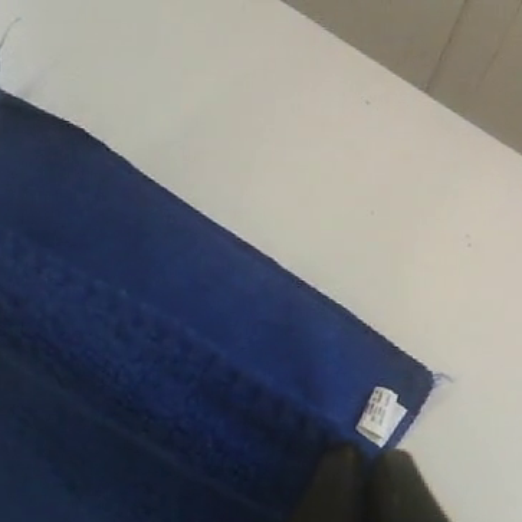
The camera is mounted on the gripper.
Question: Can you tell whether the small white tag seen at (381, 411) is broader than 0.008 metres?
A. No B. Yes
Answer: B.

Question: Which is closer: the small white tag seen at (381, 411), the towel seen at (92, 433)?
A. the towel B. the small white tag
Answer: A.

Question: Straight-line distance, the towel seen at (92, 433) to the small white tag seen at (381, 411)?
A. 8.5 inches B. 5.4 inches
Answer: B.

